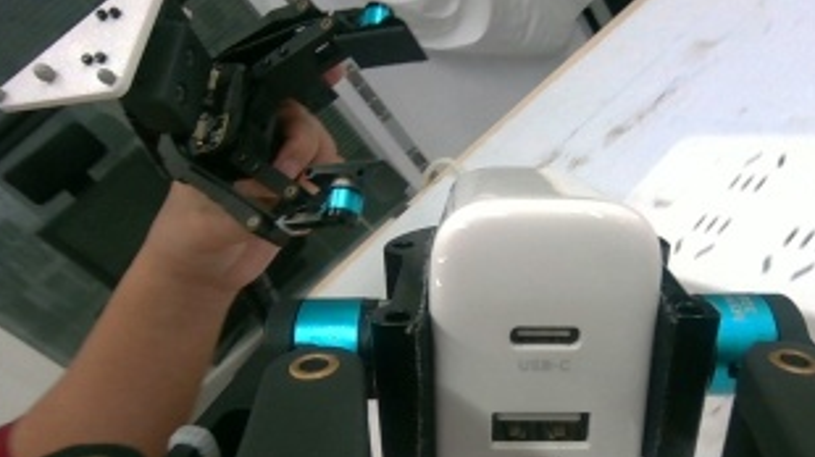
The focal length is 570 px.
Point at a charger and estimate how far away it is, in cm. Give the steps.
Position in the image: (542, 348)
Endpoints: (435, 355), (650, 355)
Size in pixels = 650 - 435 = 215 px
True size ~ 3.4 cm
Distance from the camera = focal length * true size / size in pixels = 570 * 3.4 / 215 = 9.0 cm
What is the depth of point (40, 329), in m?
1.702
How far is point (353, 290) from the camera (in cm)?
51.6
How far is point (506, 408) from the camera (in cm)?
9.2
